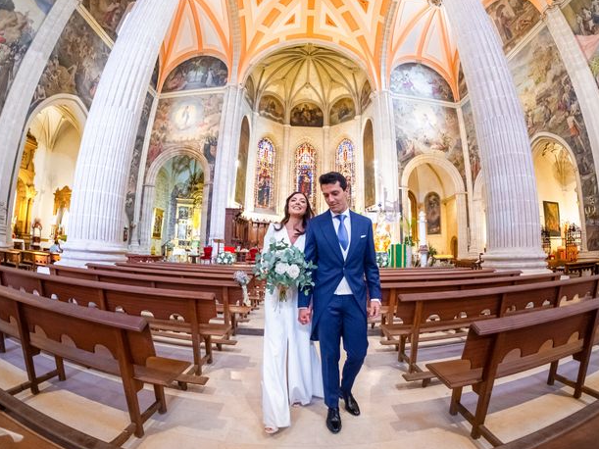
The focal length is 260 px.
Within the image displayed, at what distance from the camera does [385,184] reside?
590 inches

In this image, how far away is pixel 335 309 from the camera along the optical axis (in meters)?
1.72

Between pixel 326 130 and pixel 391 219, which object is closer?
pixel 391 219

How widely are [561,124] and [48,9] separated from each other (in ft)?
64.2

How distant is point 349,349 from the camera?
67.1 inches

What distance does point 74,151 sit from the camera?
16.6m

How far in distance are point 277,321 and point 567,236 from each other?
19.5 metres

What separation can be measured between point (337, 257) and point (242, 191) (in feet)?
56.1

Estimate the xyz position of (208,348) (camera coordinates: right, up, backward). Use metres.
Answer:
(-0.89, -1.22, -2.61)

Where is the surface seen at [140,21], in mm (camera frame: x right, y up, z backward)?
(-3521, 4524, -5909)

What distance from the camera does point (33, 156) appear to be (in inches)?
580

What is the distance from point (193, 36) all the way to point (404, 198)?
51.6 ft

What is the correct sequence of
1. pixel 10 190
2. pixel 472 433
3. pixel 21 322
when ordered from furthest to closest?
pixel 10 190
pixel 21 322
pixel 472 433

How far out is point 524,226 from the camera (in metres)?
5.00

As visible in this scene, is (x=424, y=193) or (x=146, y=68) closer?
(x=146, y=68)

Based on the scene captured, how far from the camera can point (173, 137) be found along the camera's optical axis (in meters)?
15.8

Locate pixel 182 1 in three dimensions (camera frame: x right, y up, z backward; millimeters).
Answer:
(-6249, 11995, -14244)

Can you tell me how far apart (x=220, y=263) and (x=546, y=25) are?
16.3m

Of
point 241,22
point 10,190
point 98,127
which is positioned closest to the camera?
point 98,127

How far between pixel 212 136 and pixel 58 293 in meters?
14.1

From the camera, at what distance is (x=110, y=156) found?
210 inches

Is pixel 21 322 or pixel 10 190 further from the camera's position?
pixel 10 190

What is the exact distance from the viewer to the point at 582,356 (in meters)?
1.98
